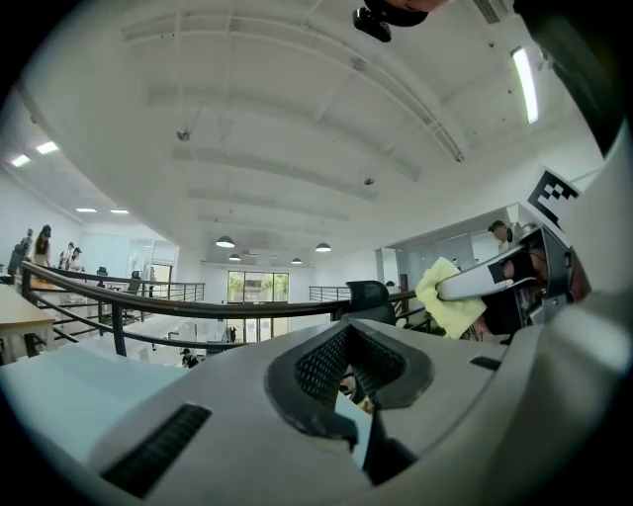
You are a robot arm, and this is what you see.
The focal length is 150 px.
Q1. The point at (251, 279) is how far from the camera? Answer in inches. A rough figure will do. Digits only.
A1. 242

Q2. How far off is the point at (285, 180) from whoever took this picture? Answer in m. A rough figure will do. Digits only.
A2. 3.61

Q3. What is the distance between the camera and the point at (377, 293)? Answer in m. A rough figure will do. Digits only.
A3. 0.93

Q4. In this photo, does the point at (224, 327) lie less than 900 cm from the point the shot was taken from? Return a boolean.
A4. true

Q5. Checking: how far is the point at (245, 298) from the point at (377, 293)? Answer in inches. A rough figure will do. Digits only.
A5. 248

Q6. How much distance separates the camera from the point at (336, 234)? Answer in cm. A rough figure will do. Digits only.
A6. 621

